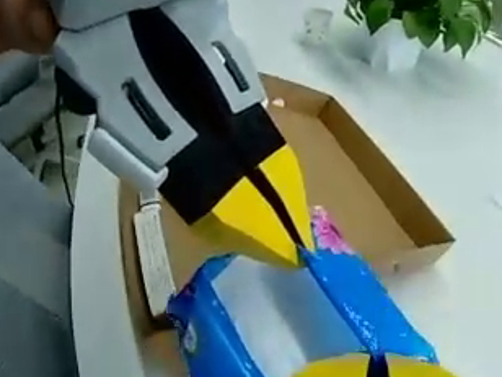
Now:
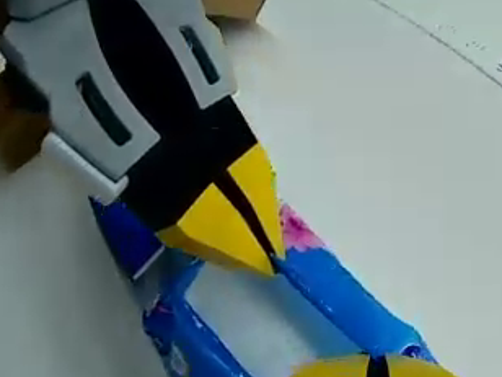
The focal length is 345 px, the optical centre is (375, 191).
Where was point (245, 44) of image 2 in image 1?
[422, 289]
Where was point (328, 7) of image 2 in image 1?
[484, 239]
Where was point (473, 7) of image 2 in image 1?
out of view
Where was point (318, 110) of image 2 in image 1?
[490, 376]
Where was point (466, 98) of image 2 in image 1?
out of view
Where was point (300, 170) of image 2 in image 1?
out of view
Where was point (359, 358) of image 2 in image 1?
on the gripper
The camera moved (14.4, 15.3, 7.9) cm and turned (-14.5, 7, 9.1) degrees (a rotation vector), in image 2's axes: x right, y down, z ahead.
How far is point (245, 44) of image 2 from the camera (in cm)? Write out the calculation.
Match in image 1: (422, 289)
Lens distortion: too large to triangulate
Depth by eye ≈ 30.5 cm
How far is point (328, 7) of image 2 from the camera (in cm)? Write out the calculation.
Match in image 1: (484, 239)
Lens distortion: too large to triangulate
Depth by eye ≈ 36.9 cm
